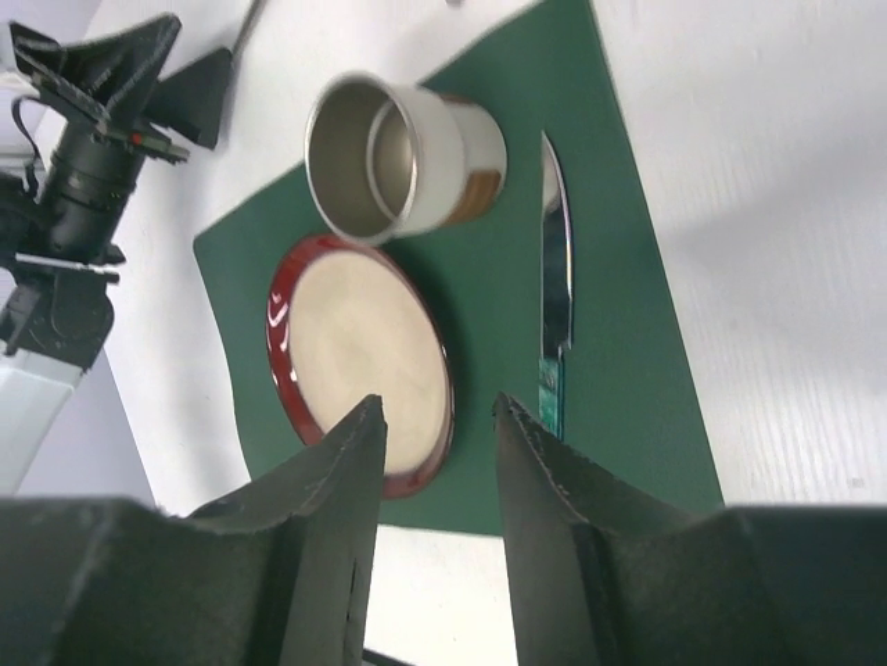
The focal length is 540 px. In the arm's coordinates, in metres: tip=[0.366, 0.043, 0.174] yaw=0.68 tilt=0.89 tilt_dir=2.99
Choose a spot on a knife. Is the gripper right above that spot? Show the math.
Knife: at (556, 214)
Spot straight below the gripper: (647, 308)
Error right in the image ≈ -0.052 m
Error up in the image ≈ 0.044 m
Image right, in the arm's axes = (cos(yaw), sin(yaw)) = (cos(0.68), sin(0.68)) = (0.778, 0.629)
Image up, in the arm's axes = (-sin(yaw), cos(yaw)) = (-0.629, 0.778)
Move = error right × image right + error up × image up = -0.052 × (0.778, 0.629) + 0.044 × (-0.629, 0.778) = (-0.068, 0.002) m
New position = tip + move = (0.366, 0.043) + (-0.068, 0.002) = (0.298, 0.045) m
Distance to move = √((-0.068)² + 0.002²) = 0.068 m
Lined up (within 0.02 m)? 0.068 ≥ 0.02, so no
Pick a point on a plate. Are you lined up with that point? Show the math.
Plate: at (352, 333)
Spot straight below the gripper: (647, 308)
Error right in the image ≈ -0.211 m
Error up in the image ≈ -0.046 m
Image right, in the arm's axes = (cos(yaw), sin(yaw)) = (cos(0.68), sin(0.68)) = (0.778, 0.629)
Image up, in the arm's axes = (-sin(yaw), cos(yaw)) = (-0.629, 0.778)
Move = error right × image right + error up × image up = -0.211 × (0.778, 0.629) + (-0.046) × (-0.629, 0.778) = (-0.135, -0.169) m
New position = tip + move = (0.366, 0.043) + (-0.135, -0.169) = (0.231, -0.126) m
Distance to move = √((-0.135)² + (-0.169)²) = 0.216 m
Lined up (within 0.02 m)? 0.216 ≥ 0.02, so no
